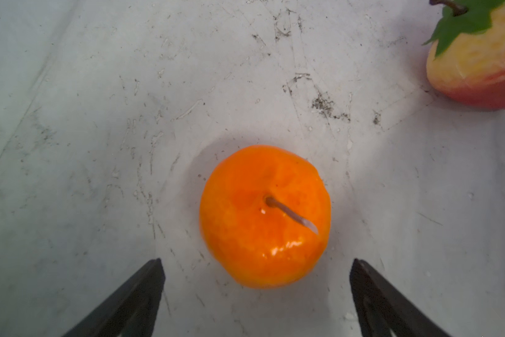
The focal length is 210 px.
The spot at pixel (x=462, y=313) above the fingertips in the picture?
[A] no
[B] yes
A
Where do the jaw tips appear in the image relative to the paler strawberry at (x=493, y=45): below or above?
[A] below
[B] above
A
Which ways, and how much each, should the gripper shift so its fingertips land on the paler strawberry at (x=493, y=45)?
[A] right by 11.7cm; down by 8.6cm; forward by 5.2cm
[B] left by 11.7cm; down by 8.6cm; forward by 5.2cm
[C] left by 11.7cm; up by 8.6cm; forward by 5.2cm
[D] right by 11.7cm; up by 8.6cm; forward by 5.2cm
D
